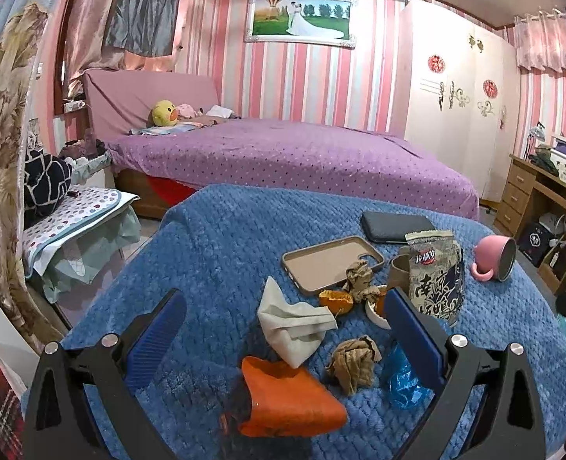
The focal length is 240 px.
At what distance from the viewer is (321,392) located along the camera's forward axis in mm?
148

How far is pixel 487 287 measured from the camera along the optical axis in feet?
0.913

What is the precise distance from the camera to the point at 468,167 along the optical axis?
1997mm

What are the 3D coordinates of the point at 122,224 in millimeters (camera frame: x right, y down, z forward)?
(-468, -13, 594)

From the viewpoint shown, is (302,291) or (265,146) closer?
(302,291)

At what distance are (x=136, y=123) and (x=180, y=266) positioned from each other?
1.654 meters

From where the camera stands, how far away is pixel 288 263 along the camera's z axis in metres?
0.321

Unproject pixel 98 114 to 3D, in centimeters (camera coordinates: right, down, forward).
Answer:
(-113.1, -69.3, 102.9)

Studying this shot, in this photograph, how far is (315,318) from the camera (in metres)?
0.217

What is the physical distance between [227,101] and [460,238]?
2.990 m

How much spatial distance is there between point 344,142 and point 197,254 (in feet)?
4.258

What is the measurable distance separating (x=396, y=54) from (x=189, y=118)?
2424mm

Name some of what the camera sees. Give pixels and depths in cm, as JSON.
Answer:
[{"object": "nubby blue blanket", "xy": [221, 248], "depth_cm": 33.6}]

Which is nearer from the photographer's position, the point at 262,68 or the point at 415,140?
the point at 415,140

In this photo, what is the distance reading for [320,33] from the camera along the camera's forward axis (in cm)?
208.9

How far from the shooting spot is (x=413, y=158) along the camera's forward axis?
4.081ft

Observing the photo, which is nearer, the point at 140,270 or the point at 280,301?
the point at 280,301

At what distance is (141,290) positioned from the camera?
0.244m
